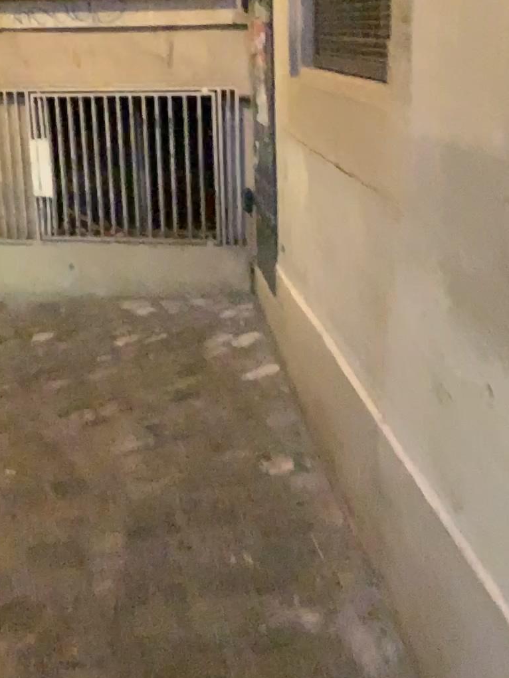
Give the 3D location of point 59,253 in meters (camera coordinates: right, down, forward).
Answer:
(-0.81, -0.35, 4.35)

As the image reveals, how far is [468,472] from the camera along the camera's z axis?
5.04 feet

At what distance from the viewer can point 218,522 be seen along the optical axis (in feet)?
7.88

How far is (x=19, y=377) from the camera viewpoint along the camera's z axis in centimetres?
339

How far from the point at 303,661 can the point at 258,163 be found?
6.50ft

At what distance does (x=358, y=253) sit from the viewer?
2144mm

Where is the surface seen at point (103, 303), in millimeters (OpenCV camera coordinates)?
(-583, -140, 4096)

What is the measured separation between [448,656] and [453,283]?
59cm

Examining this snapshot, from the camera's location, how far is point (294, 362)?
2.86 metres

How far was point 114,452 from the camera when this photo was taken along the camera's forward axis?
2800 mm

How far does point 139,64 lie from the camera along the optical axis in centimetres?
397

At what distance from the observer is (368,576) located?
2.15 meters

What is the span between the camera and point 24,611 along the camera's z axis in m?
2.10

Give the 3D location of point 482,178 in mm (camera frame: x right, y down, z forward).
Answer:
(300, -211, 1379)

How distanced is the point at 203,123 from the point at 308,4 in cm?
141
